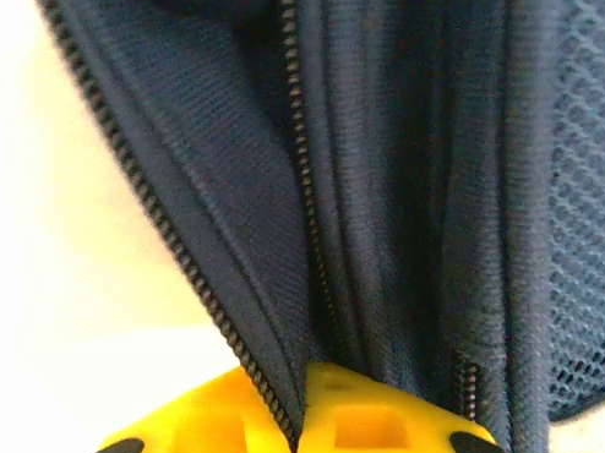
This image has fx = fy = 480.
The picture puts the point at (424, 183) at a depth of 7.8 centimetres.
The distance from the camera to the point at (60, 262) comes out to 9.1 centimetres.
The picture puts the point at (458, 387) at a depth of 7.9 centimetres.
The distance from the camera to the point at (11, 16) comes out to 7.7 centimetres.
A string stretched from the point at (424, 183) to the point at (85, 115) would measure 6.1 centimetres.
Relative to the camera, the point at (85, 115) sits at a depth of 8.6 centimetres.
